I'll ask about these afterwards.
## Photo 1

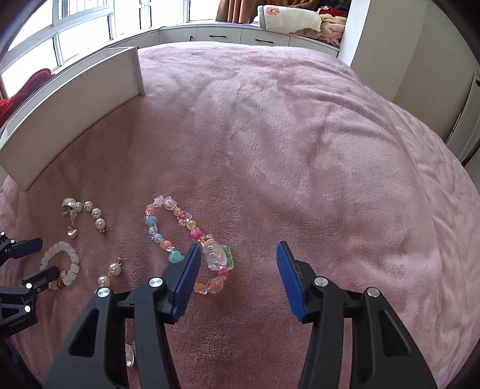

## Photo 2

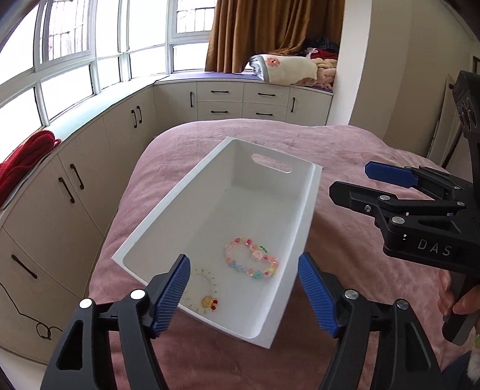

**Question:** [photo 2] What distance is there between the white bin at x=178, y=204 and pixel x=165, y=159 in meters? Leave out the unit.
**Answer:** 0.249

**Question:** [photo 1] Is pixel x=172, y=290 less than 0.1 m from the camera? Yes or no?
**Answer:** yes

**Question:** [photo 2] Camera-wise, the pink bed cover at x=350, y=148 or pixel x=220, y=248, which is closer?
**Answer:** pixel x=220, y=248

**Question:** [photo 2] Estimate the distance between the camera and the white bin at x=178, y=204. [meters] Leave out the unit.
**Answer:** 0.249

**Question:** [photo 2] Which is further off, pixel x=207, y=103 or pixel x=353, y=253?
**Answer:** pixel x=207, y=103

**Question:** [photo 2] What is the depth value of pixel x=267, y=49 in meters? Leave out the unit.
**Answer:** 1.458

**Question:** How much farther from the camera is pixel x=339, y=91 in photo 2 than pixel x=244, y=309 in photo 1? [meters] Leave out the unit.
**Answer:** 1.085

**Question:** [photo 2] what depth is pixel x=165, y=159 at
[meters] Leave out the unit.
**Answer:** 0.452

